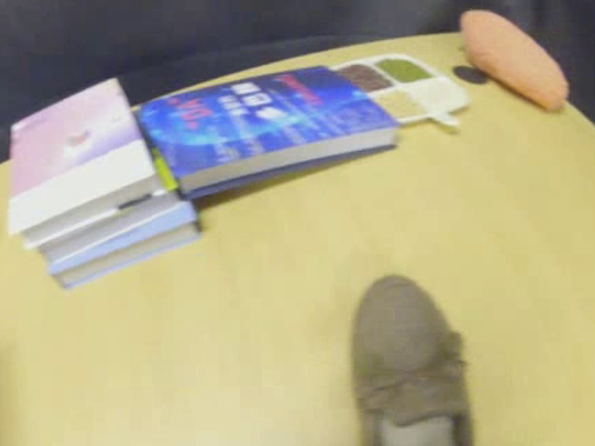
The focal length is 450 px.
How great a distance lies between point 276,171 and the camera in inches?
18.70

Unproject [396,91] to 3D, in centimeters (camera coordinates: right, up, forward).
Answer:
(15.1, 20.3, 58.7)

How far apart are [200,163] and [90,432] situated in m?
0.31

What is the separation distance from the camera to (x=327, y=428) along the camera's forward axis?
321 millimetres

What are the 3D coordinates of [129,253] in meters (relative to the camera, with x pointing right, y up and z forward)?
(-0.167, -0.033, 0.430)

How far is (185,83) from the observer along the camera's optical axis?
780 mm

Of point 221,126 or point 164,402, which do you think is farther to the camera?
point 221,126

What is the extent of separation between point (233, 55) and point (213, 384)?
2.125ft

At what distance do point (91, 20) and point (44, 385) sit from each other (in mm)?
638

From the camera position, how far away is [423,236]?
443 millimetres

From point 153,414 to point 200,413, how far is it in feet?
0.13

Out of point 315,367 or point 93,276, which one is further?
point 93,276

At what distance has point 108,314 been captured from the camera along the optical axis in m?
0.40

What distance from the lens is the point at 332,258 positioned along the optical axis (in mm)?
430

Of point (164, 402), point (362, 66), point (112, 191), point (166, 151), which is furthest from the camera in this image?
point (362, 66)

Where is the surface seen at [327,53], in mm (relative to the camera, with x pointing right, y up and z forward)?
(80, 320, 712)

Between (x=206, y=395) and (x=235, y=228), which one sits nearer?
(x=206, y=395)

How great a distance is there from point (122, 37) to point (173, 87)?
0.14m

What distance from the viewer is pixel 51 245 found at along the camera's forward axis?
0.40 m

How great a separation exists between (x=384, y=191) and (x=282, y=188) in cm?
11.1

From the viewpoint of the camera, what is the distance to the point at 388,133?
504 mm

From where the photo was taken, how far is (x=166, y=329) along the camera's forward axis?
38.4cm

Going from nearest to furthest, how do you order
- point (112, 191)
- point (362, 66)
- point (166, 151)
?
1. point (112, 191)
2. point (166, 151)
3. point (362, 66)
